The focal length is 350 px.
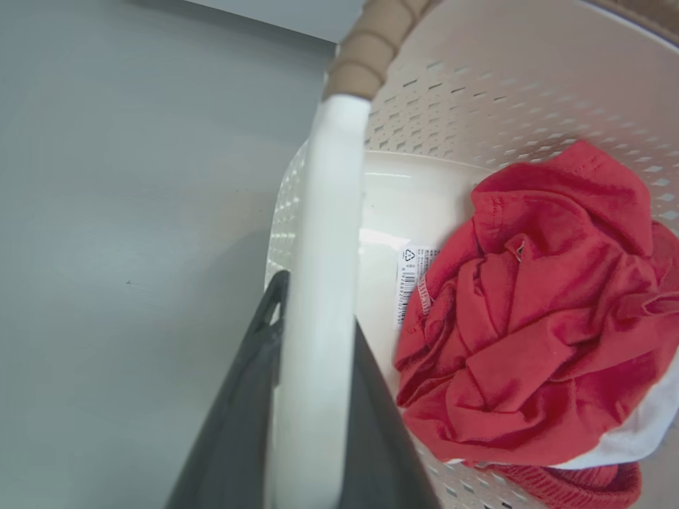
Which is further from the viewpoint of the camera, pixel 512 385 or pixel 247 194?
pixel 247 194

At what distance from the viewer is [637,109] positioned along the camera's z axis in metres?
0.178

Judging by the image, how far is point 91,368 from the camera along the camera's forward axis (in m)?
0.274

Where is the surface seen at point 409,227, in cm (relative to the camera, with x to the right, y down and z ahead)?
(4.5, -1.8, 23.4)

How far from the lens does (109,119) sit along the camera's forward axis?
0.306 m

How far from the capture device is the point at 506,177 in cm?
21.9

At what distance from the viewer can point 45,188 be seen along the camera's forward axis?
0.909ft

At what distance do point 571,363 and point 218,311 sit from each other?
0.905ft

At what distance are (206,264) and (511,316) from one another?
0.860 ft

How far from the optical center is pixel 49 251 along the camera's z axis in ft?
0.897

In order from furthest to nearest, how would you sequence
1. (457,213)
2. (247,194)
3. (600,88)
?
(247,194)
(457,213)
(600,88)

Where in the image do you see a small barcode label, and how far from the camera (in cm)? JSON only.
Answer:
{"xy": [411, 276], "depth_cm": 23.0}

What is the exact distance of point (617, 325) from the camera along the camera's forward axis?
177 mm

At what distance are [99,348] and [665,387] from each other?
1.283ft

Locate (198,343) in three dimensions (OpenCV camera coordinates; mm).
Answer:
(-134, 86, 314)

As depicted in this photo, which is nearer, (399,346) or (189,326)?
(399,346)

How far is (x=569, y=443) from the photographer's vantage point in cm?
16.8

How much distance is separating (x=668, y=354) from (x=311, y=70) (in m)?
0.392
